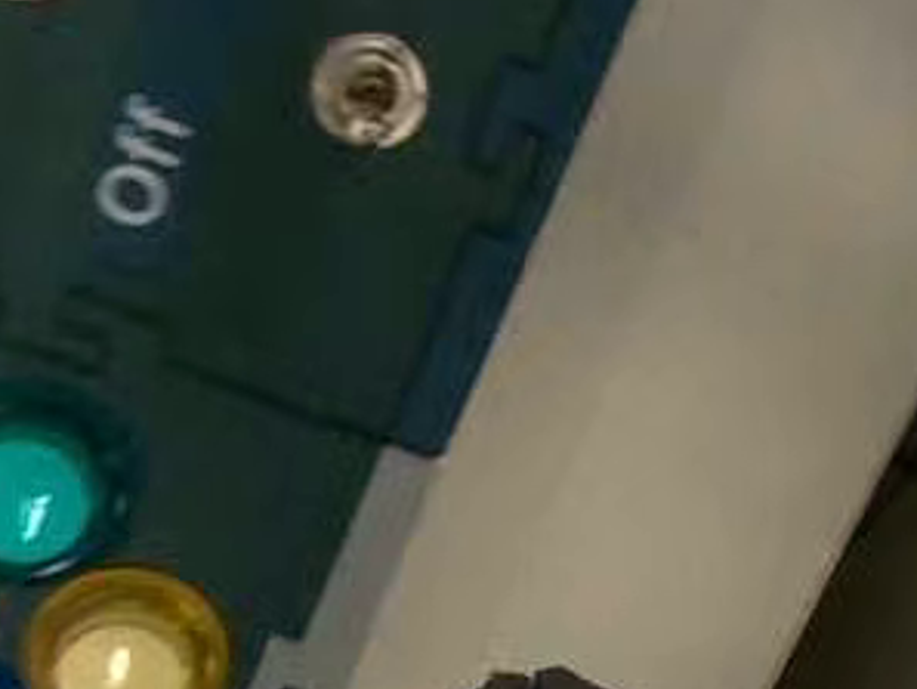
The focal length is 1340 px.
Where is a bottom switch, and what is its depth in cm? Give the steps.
Pixel: (368, 88)
Edge pixels: (310, 91), (427, 91)
Size in the image = 427 - 310 = 117 px
Actual size ≈ 1.8 cm
Distance from the camera = focal length · actual size / size in the image = 1340 · 1.8 / 117 = 20.6 cm
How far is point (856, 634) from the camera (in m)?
0.431
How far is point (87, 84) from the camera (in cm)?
19.6
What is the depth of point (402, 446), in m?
0.220
